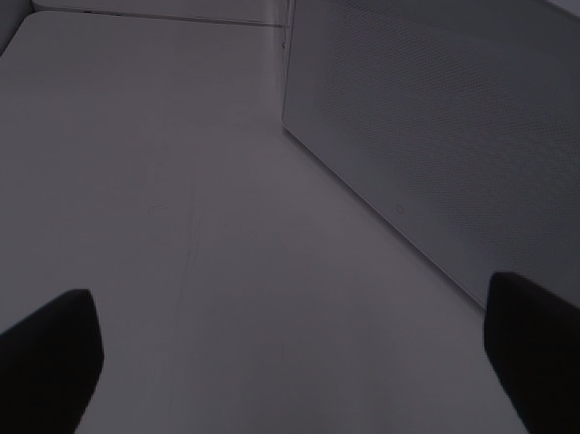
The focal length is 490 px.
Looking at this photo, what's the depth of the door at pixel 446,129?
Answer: 36 centimeters
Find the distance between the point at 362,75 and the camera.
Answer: 41 centimeters
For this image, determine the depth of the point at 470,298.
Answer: 43 centimeters
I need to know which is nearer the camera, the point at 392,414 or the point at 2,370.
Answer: the point at 2,370
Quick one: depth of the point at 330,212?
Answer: 48 centimeters
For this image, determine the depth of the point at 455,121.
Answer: 35 centimeters
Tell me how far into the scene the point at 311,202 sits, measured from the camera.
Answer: 49 centimeters
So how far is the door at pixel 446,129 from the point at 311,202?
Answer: 17 centimeters
